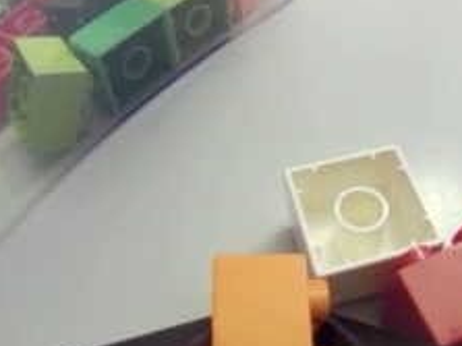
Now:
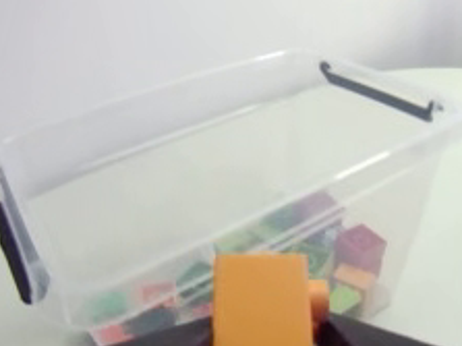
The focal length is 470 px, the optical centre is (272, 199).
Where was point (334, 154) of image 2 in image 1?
out of view
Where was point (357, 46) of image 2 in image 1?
out of view
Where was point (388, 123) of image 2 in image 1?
out of view
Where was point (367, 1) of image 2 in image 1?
out of view
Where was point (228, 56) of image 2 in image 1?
out of view
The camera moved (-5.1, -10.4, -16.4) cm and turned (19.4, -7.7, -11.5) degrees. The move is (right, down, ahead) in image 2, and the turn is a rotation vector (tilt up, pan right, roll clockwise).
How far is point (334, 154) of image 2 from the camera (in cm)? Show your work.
Same point in image 1: out of view, so can't triangulate
Estimated depth ≈ 41.9 cm
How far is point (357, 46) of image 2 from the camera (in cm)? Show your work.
Same point in image 1: out of view, so can't triangulate
Estimated depth ≈ 86.8 cm
